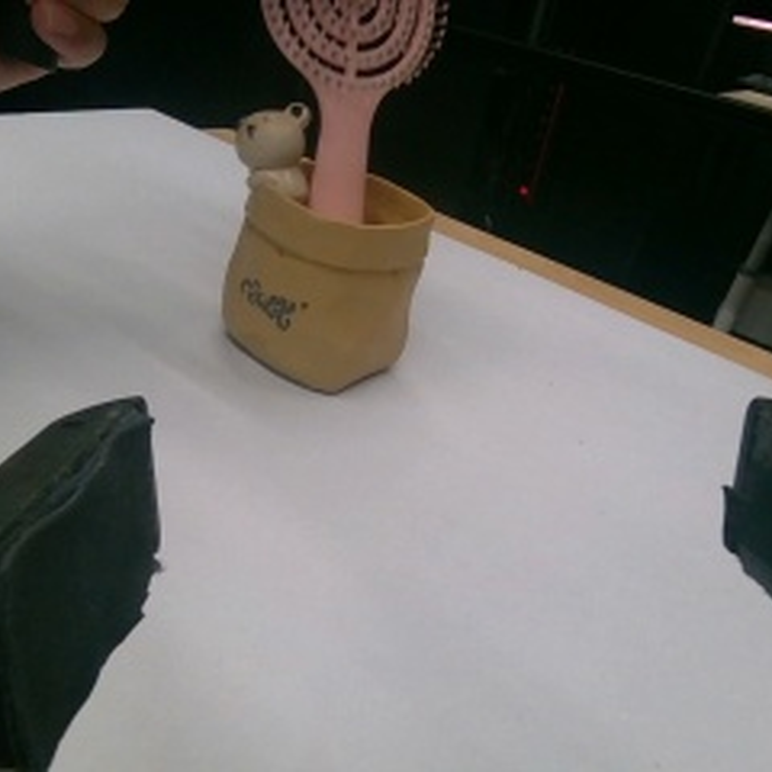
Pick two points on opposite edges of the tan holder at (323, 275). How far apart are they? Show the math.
Real size: about 7.6 cm
Edges: (233, 256), (408, 299)
Size in the image = sqrt((408 - 233)^2 + (299 - 256)^2) = 180 px
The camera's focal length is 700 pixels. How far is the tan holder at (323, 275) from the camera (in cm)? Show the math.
Depth = focal length * real size / size in the image = 700 * 7.6 / 180 = 29.6 cm
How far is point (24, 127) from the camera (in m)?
0.534
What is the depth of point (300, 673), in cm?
18.4
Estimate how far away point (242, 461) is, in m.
0.253
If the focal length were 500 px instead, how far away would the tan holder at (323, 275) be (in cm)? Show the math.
Depth = focal length * real size / size in the image = 500 * 7.6 / 180 = 21.1 cm
